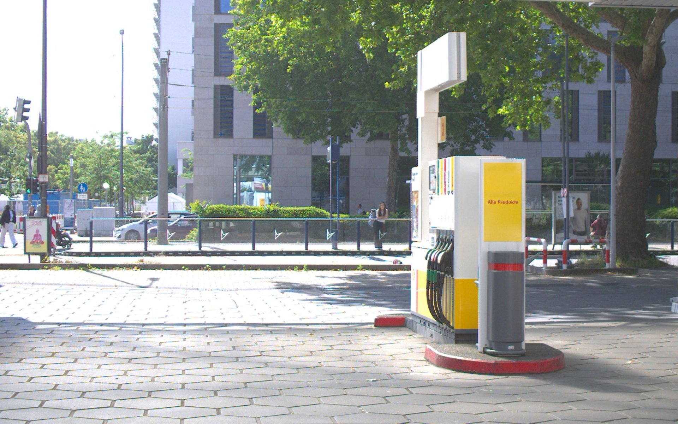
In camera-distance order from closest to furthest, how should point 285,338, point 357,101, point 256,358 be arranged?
1. point 256,358
2. point 285,338
3. point 357,101

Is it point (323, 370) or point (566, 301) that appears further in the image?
point (566, 301)

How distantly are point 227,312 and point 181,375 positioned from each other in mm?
6386

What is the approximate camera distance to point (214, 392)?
939 centimetres

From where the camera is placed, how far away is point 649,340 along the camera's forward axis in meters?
13.5

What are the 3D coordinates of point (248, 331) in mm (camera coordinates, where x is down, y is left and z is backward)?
(1419, 1021, -13914)

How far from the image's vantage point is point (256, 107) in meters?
77.2

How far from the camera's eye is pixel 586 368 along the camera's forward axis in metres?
11.0

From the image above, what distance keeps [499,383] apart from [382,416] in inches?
83.5

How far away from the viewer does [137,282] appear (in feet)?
75.1

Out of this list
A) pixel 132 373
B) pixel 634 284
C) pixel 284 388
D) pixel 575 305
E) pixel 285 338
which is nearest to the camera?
pixel 284 388

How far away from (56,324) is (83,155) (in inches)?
2303

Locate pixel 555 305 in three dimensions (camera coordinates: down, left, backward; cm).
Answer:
(148, -332, -1837)

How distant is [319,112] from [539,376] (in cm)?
5305

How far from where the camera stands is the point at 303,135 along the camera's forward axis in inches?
2648

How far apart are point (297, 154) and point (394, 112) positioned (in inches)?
666

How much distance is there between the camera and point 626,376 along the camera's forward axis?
1059 centimetres

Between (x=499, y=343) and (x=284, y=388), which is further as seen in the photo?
(x=499, y=343)

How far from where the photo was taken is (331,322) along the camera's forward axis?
15456mm

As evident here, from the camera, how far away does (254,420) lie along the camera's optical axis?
8.18 m

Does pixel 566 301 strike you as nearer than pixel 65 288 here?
Yes

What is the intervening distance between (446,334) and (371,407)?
13.3 feet

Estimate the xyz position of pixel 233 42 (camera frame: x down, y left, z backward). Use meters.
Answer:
(-10.48, 6.60, -77.22)
